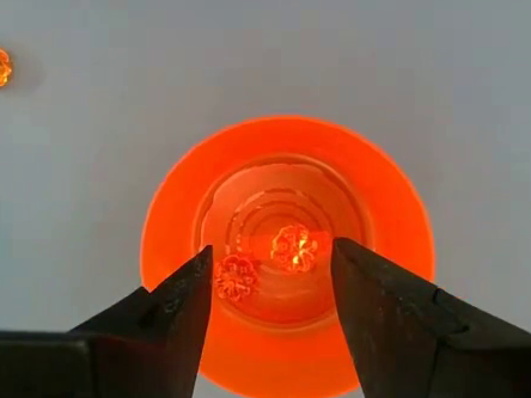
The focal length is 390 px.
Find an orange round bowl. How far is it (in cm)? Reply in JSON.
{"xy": [284, 172], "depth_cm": 19.2}
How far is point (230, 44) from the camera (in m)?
0.198
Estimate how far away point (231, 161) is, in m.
0.179
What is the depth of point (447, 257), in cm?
19.4
